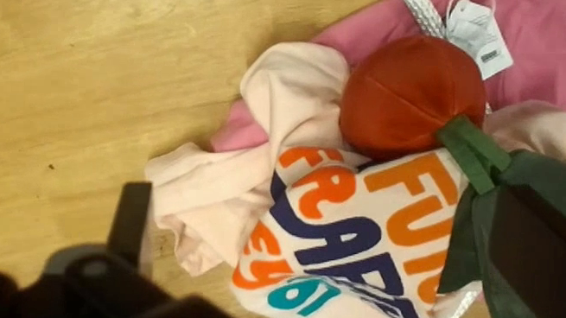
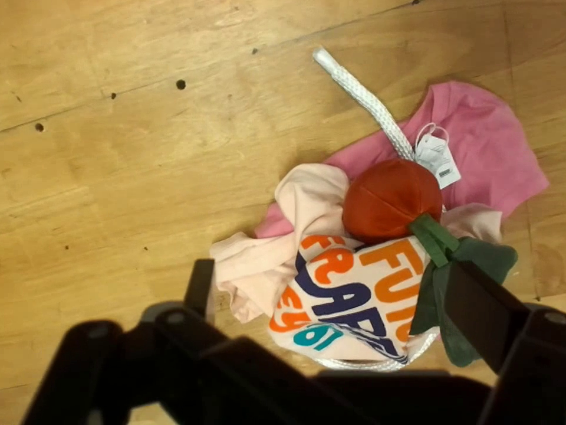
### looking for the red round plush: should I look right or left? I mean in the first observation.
right

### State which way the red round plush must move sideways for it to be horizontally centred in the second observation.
left

